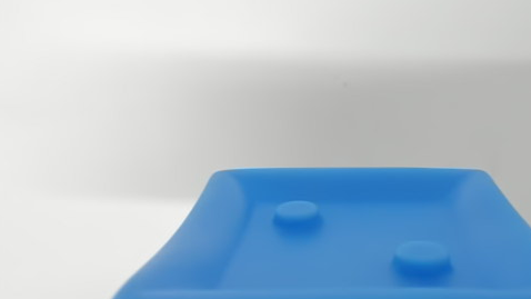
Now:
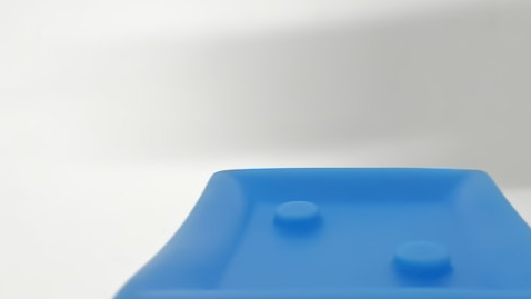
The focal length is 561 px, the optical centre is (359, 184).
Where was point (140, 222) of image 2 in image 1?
out of view
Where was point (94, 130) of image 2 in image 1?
[28, 218]
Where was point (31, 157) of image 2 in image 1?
out of view
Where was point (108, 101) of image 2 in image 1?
[48, 190]
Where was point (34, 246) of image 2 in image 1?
out of view
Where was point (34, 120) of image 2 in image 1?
out of view
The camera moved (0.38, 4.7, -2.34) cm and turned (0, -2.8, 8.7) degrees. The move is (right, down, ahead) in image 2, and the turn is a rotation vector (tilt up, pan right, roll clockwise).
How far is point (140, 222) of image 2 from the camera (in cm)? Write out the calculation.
In image 1: out of view, so can't triangulate
Depth by eye: about 22.6 cm
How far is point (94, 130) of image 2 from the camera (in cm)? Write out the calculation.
In image 1: (28, 218)
Lens distortion: small
Without the rotation = (28, 218) rotated by (0, 2.8, -8.7) degrees = (72, 263)
Disparity in y = 263 - 130 = 133 px
Pixels from centre = 263 - 184 = 79 px
Depth = (focal length * move down - pixels from centre * move ahead) / disparity = (561 * 4.7 - 79 * (-2.34)) / 133 = (2636.7 - (-184.86)) / 133 = 2821.56 / 133 = 21.2 cm
